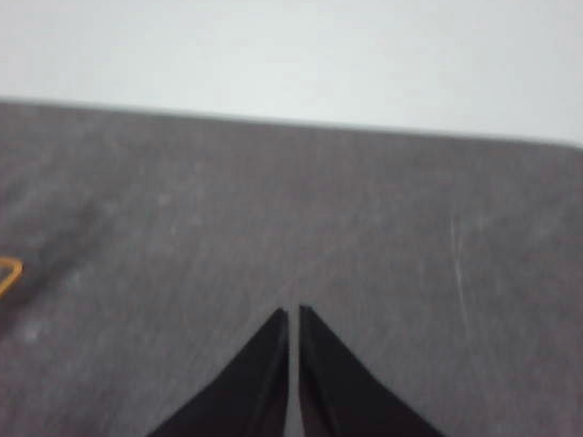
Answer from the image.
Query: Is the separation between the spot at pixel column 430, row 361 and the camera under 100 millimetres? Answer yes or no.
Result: no
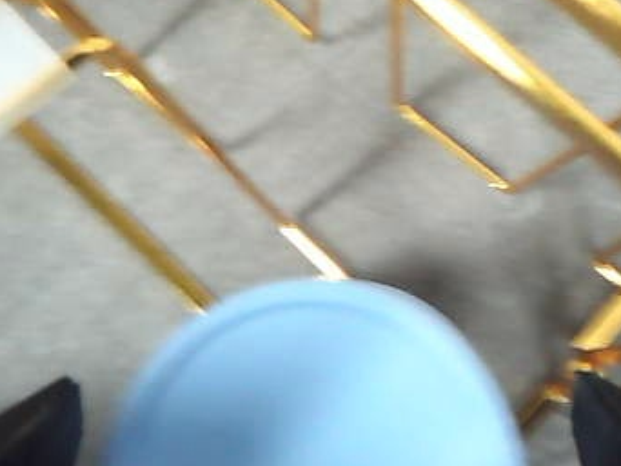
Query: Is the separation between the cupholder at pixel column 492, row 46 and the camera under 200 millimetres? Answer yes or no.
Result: yes
